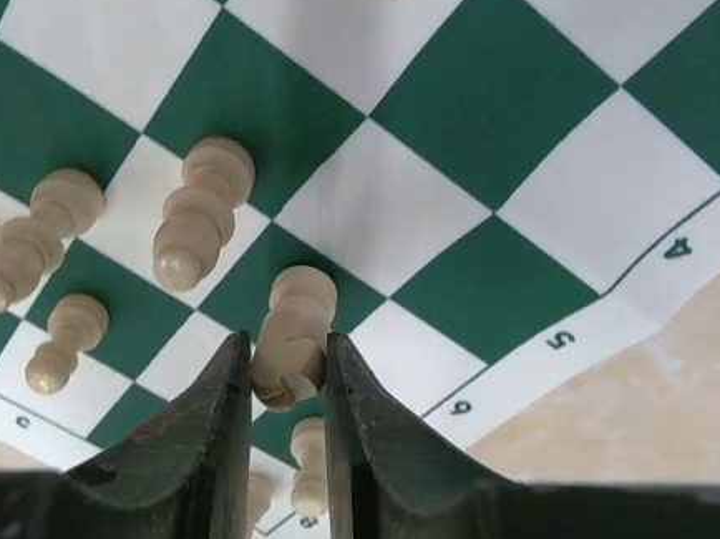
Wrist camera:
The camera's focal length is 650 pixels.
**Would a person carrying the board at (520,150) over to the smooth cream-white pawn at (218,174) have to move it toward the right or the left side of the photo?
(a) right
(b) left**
b

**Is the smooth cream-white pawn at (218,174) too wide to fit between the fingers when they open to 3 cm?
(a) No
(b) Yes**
a

